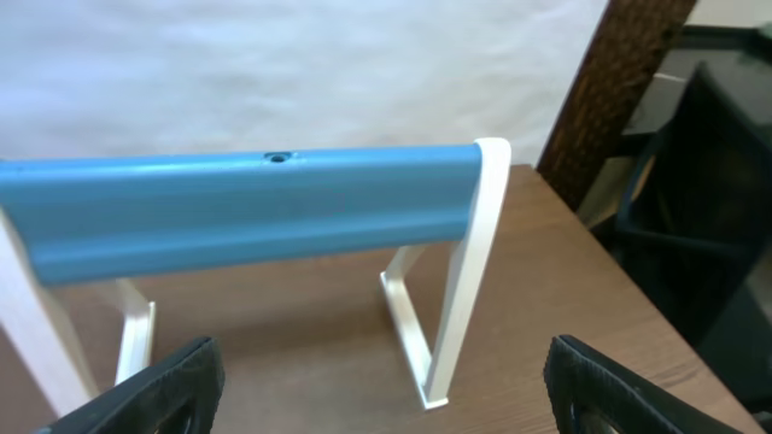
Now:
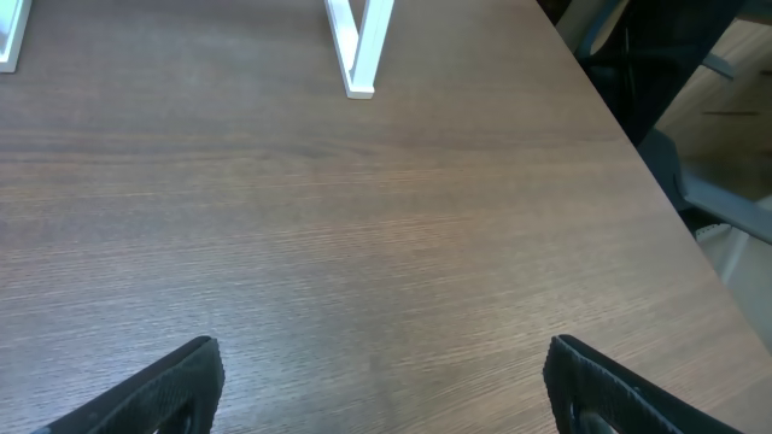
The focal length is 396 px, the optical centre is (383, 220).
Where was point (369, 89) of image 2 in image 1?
[443, 401]
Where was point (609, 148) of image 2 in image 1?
[692, 393]
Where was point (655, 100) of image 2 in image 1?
[719, 293]
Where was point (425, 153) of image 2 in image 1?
out of view
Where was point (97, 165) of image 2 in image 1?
out of view
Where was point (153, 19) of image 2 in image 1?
[246, 370]
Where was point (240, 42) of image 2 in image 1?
[320, 372]
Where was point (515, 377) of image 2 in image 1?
out of view
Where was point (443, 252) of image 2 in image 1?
out of view
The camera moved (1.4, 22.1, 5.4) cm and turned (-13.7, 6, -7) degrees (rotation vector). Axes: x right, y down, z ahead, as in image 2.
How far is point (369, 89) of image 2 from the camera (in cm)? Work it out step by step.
Same point in image 1: (443, 401)
Lens distortion: small
Without the rotation = (443, 401) rotated by (13.7, -6, 7) degrees = (383, 298)
Shift in y = 298 - 89 = 209 px
Pixels from centre = 298 - 220 = 78 px
Depth = (focal length * move down - pixels from centre * move ahead) / shift = (396 * 22.1 - 78 * 5.4) / 209 = (8751.6 - 421.2) / 209 = 8330.4 / 209 = 39.9 cm
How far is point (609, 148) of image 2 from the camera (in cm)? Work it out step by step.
Same point in image 1: (692, 393)
Lens distortion: small
Without the rotation = (692, 393) rotated by (13.7, -6, 7) degrees = (596, 310)
Shift in y = 310 - 148 = 162 px
Pixels from centre = 310 - 220 = 90 px
Depth = (focal length * move down - pixels from centre * move ahead) / shift = (396 * 22.1 - 90 * 5.4) / 162 = (8751.6 - 486) / 162 = 8265.6 / 162 = 51.0 cm
